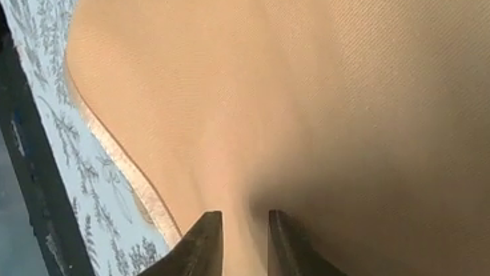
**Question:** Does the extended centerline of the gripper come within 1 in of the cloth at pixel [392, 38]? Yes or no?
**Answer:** No.

